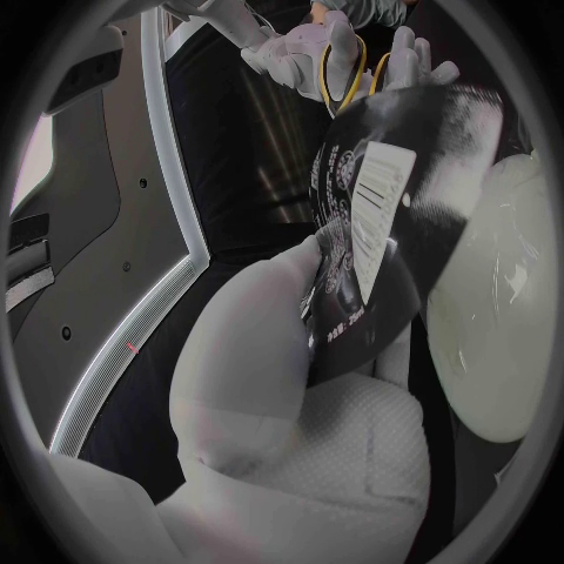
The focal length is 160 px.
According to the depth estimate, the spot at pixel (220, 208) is 4.9 feet from the camera.
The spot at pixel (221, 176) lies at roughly 4.4 feet from the camera.
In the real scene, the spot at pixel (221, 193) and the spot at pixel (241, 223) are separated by 1.1 feet, point to point.
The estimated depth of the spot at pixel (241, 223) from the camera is 5.0 feet.
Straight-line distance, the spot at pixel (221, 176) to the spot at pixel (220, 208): 0.9 feet.
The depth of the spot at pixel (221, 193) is 4.7 feet.
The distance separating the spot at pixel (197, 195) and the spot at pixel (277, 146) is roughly 3.2 feet.
